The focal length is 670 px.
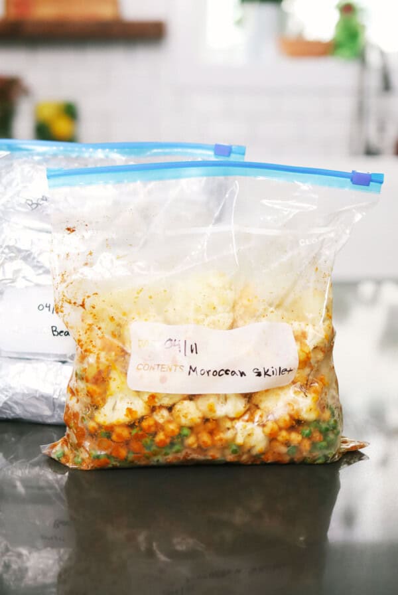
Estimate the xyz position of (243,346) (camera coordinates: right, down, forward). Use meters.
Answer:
(0.04, 0.04, 0.54)

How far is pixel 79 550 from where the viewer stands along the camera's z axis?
41cm

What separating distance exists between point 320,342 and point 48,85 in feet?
9.02

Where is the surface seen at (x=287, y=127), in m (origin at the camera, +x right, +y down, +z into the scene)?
(0.39, -0.75, 2.96)

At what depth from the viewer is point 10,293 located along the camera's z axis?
0.63m

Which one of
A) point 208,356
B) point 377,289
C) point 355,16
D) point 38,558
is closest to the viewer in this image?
point 38,558

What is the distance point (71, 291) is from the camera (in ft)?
1.80

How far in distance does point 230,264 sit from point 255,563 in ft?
0.80

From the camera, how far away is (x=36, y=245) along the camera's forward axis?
0.64 metres

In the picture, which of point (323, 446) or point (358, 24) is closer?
point (323, 446)

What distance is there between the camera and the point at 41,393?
62 cm

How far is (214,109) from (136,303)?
2555 millimetres

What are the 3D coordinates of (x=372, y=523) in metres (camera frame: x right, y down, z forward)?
(0.12, 0.15, 0.45)

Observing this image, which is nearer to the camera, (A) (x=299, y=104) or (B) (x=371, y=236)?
(B) (x=371, y=236)

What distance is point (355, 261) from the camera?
5.79 ft

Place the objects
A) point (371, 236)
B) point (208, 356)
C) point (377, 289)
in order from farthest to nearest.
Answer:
1. point (371, 236)
2. point (377, 289)
3. point (208, 356)

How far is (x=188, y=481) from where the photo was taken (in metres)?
0.51

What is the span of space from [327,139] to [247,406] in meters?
2.60

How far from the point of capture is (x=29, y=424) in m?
0.63

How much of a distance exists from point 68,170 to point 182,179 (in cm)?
10

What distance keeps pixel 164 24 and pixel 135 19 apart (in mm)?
131

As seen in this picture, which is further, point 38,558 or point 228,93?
point 228,93

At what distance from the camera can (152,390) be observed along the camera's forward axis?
0.52 m
